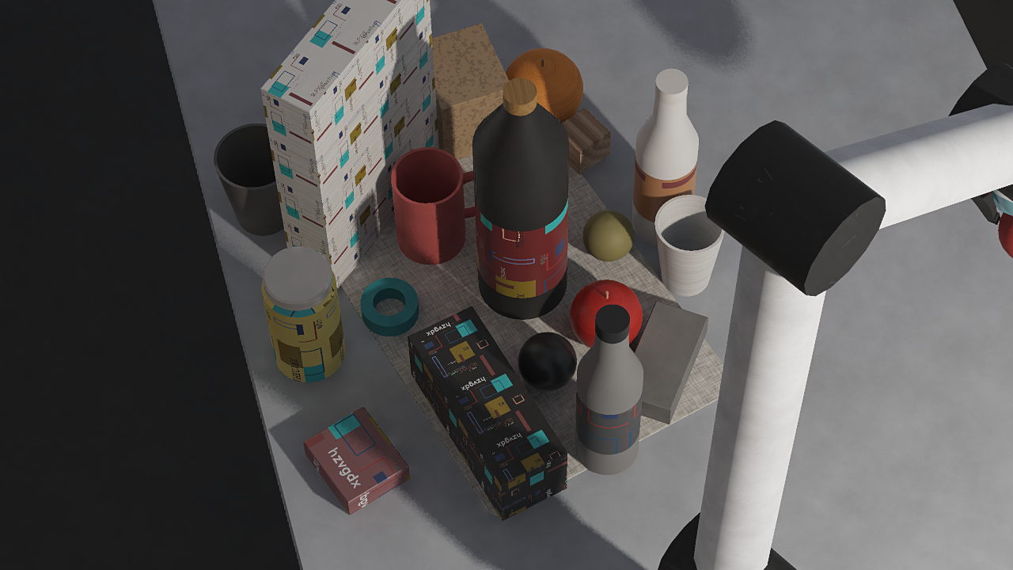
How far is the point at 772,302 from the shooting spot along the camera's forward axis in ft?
5.15

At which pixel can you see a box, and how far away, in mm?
(356,460), 2201 mm

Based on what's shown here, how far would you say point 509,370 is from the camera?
219.5 centimetres

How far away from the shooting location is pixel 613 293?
224.9 cm

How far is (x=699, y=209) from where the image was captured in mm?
2286

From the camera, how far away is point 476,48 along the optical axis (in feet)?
7.79

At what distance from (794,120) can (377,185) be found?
454 millimetres

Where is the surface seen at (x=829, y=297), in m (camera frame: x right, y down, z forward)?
(0.319, 0.012, 2.322)

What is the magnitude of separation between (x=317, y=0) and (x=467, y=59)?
0.812 ft

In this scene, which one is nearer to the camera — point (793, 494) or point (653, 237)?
point (793, 494)

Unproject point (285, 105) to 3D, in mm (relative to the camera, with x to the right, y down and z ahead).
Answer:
(-197, -159, 2092)

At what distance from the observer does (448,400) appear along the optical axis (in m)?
2.18

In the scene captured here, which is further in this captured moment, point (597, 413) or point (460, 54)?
point (460, 54)

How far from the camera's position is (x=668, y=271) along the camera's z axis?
7.519 feet

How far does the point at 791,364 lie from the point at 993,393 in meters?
0.68

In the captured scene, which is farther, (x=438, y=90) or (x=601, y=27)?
(x=601, y=27)

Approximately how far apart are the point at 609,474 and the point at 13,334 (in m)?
1.10

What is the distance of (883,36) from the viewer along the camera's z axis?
2496mm
